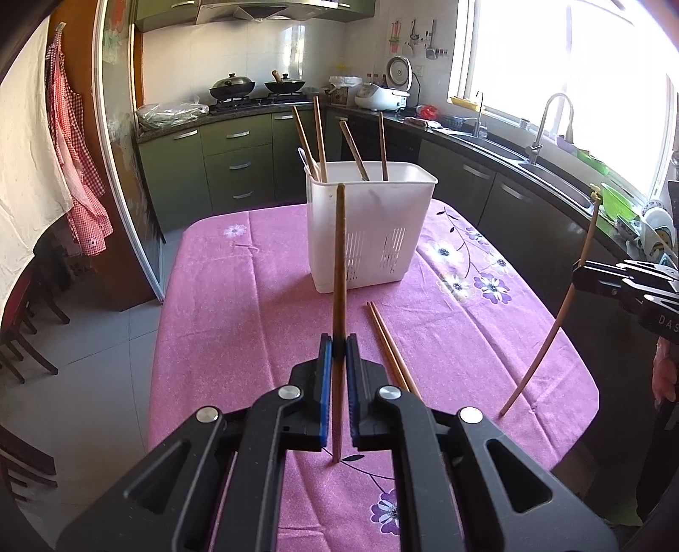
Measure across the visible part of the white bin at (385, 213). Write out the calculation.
True size ≈ 16.2 cm
Edges: (370, 161), (375, 284)
Size in the image = √((375 − 370)² + (284 − 161)²) = 123 px
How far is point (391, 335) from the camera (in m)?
0.31
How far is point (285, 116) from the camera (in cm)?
146.1
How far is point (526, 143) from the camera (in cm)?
99.9
